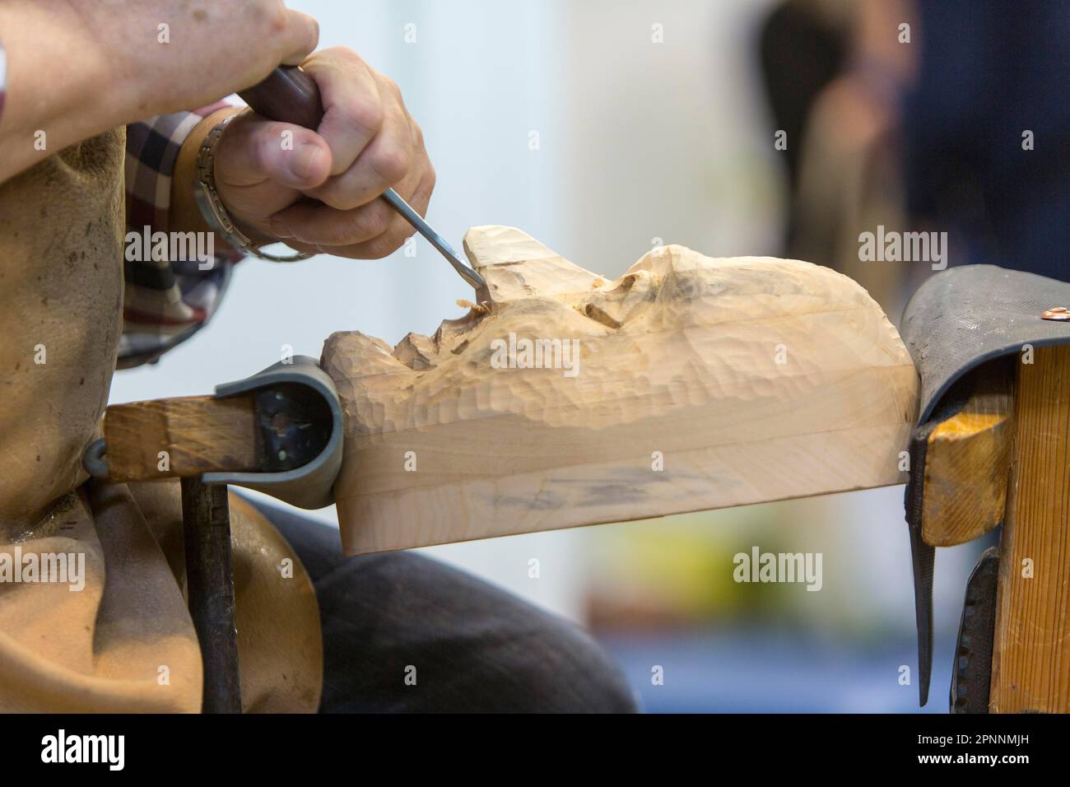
Find the depth of the bracelet at 217,206. (Unit: cm)
Answer: 75.4
what depth is the dark trousers at 439,638 at
(Unit: cm)
Answer: 82.7
Does the plaid shirt sleeve at 169,280 or the wood block at 625,398 sit farther from the camera?
Answer: plaid shirt sleeve
distance from the wood block at 625,398 to the bracelet at 217,206 in cm?
Answer: 25.7
